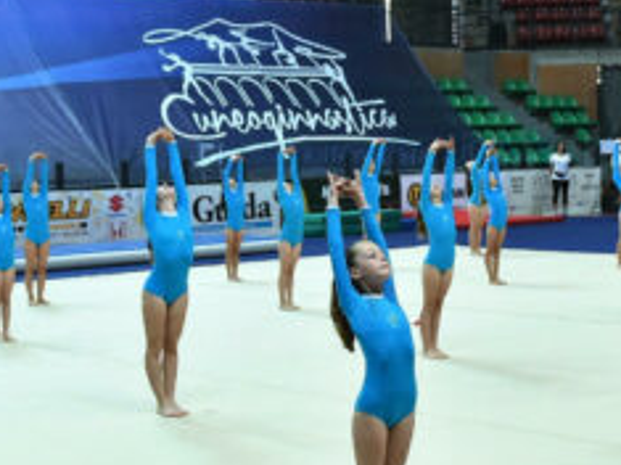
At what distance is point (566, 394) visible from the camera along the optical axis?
10279 mm

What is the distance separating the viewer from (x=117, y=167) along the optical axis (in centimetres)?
2650

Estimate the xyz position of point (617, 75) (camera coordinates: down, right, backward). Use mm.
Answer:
(-4222, 8210, -36242)

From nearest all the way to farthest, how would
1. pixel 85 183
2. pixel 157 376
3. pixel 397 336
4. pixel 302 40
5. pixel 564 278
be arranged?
pixel 397 336
pixel 157 376
pixel 564 278
pixel 85 183
pixel 302 40

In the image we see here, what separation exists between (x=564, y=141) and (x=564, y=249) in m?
12.2

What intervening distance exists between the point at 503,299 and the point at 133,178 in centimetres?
1195

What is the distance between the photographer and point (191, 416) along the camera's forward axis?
992 centimetres

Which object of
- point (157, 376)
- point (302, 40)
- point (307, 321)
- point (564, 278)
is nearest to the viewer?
point (157, 376)

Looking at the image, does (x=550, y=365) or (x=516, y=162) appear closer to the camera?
(x=550, y=365)

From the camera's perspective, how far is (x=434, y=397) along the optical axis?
1035 cm

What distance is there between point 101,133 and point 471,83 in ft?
41.9

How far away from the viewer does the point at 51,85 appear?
2689 centimetres

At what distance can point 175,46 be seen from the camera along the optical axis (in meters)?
29.0

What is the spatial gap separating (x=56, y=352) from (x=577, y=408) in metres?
5.62

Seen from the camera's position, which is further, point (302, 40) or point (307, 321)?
point (302, 40)

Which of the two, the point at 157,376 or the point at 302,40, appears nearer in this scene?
the point at 157,376

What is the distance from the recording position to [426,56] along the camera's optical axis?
35392 millimetres

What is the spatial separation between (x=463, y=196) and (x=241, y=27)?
6.09 m

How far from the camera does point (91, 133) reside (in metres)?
26.5

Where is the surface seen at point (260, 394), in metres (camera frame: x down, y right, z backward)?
(1.27, -0.39, -10.69)

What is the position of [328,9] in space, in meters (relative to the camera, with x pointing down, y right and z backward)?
(-5.19, 0.45, -32.07)

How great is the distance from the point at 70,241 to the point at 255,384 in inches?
541

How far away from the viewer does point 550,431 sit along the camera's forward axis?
8971 millimetres
